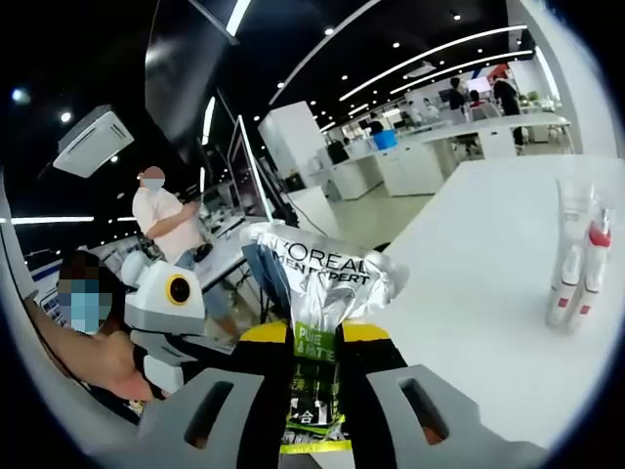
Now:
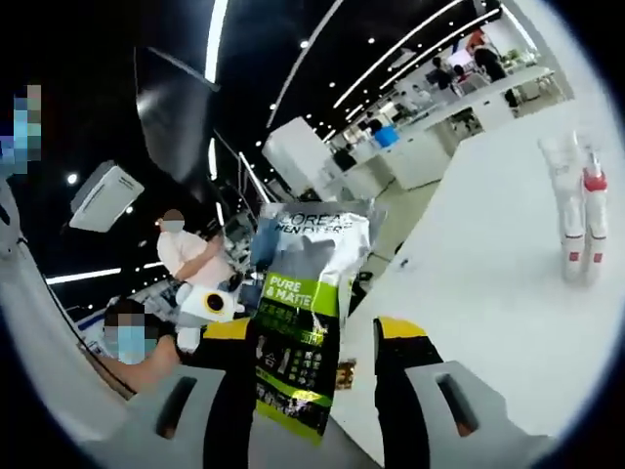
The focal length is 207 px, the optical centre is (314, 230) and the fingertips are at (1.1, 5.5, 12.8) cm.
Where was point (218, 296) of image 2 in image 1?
[184, 281]
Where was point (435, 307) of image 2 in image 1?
[414, 322]
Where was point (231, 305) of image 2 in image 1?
[198, 294]
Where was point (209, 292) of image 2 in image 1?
[174, 274]
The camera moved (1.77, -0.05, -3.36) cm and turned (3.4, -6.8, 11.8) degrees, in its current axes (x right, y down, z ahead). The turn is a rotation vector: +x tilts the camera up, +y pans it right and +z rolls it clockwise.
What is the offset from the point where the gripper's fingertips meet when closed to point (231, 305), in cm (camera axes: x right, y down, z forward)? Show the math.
Match in image 1: (198, 294)
Lens distortion: too large to triangulate
Depth by eye ≈ 23.0 cm
Right of the camera ≈ -10.2 cm
Down from the camera ≈ 9.3 cm
Offset = (right, down, depth) - fingertips = (-10.2, 9.3, 23.0) - (1.1, 5.5, 12.8) = (-11.3, 3.8, 10.2) cm
Is that point where the fingertips would close? no
